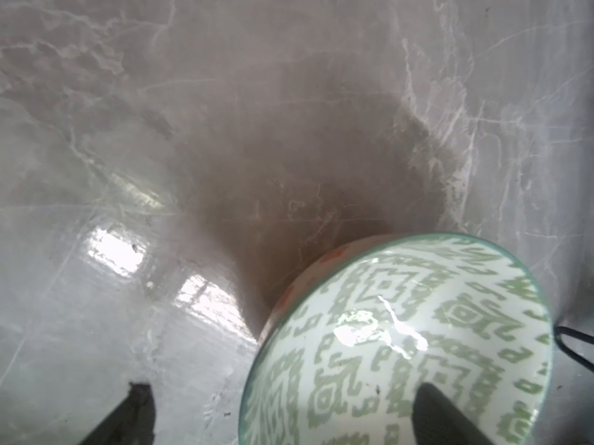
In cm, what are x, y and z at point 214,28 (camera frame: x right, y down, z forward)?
(-3.2, -7.0, 12.1)

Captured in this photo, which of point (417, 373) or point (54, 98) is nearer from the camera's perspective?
point (54, 98)

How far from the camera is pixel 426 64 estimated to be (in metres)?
0.144

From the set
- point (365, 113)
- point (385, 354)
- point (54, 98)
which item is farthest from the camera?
point (385, 354)

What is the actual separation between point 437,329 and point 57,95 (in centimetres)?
18.7

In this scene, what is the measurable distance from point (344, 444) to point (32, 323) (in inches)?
5.77

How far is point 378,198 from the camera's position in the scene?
0.506 feet

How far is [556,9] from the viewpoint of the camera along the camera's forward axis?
0.152 meters

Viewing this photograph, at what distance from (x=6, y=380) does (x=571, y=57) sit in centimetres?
29.6

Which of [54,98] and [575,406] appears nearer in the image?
[54,98]

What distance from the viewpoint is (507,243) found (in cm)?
17.8

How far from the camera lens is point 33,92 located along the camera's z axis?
11.2 cm

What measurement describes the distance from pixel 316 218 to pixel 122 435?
0.103 meters

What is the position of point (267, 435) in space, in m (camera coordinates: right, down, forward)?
(-0.011, 0.074, 0.117)

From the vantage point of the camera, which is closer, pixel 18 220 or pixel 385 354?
pixel 18 220

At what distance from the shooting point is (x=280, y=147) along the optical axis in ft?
0.450

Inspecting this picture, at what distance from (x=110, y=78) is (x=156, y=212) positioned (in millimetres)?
50

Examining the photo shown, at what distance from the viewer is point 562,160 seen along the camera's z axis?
173mm

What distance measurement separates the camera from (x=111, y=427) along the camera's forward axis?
7.3 centimetres

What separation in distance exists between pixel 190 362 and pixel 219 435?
4.5 centimetres

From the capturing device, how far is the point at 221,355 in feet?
0.505

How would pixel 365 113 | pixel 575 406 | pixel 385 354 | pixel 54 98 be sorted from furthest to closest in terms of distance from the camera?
pixel 575 406 > pixel 385 354 > pixel 365 113 > pixel 54 98

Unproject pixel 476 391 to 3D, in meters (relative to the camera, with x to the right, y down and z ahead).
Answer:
(0.080, 0.071, 0.144)
